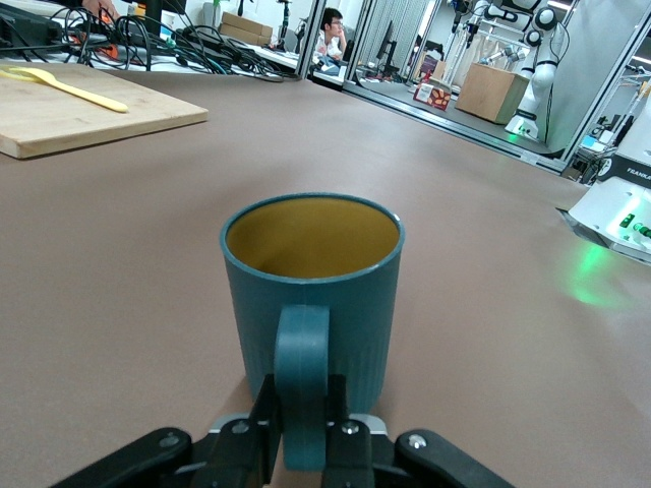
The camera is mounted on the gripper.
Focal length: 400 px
distance from camera to pixel (298, 170) (inches):
21.8
pixel (538, 113) camera distance (inches):
91.9
depth to the handle at pixel (302, 381) (inches):
5.2
distance camera to pixel (51, 256) (inches):
10.0
nearer the camera, the cup at pixel (346, 296) or pixel (62, 291):
cup at pixel (346, 296)
pixel (411, 460) camera range (inches):
4.0
